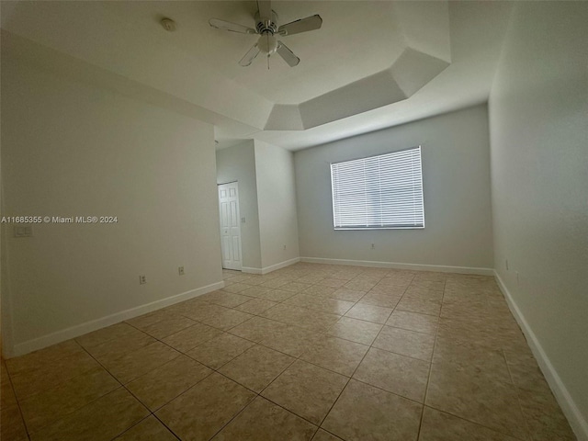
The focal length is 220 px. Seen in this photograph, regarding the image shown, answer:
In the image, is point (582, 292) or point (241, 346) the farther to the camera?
point (241, 346)

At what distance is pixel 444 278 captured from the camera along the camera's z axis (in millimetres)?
3760

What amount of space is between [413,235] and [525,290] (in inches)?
96.8

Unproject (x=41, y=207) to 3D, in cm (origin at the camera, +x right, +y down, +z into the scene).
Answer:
(-262, -14, 226)

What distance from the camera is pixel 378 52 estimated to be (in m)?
2.57

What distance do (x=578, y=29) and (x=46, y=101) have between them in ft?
13.7

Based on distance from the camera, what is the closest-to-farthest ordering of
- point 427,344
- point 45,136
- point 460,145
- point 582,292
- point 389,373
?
point 582,292 < point 389,373 < point 427,344 < point 45,136 < point 460,145

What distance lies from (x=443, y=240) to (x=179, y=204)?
186 inches

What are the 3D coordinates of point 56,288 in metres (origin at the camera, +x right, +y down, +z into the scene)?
(-2.52, 0.73, 2.31)

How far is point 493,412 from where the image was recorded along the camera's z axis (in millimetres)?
1252

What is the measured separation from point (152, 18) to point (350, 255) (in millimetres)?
4954

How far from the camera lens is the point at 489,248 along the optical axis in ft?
12.4

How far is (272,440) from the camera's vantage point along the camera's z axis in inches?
45.8

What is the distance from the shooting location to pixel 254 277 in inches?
183

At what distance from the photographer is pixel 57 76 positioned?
7.80 ft

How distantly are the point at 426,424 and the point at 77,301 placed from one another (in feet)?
11.1

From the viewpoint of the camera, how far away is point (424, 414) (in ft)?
4.17

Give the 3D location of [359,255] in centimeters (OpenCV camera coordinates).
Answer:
(153, 82, 507)

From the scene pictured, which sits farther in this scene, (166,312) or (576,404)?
(166,312)

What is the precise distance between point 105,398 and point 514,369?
9.66 ft

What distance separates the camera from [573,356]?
3.84ft

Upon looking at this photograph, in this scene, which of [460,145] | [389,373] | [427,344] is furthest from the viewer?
[460,145]

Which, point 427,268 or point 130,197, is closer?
point 130,197
